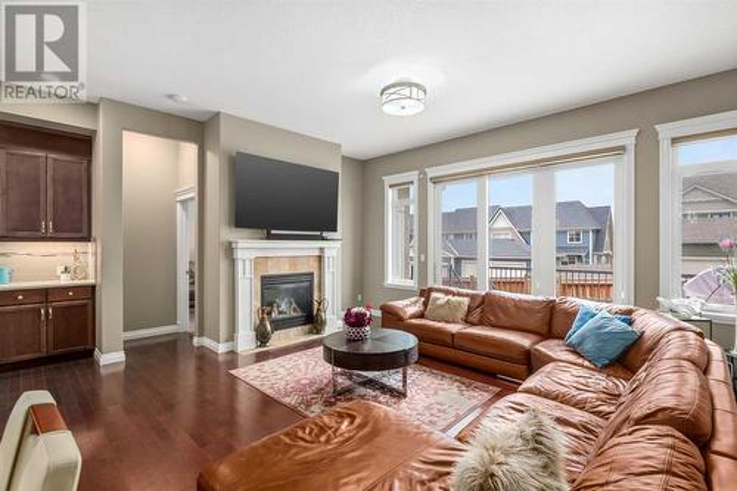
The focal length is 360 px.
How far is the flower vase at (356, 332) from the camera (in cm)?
328.3
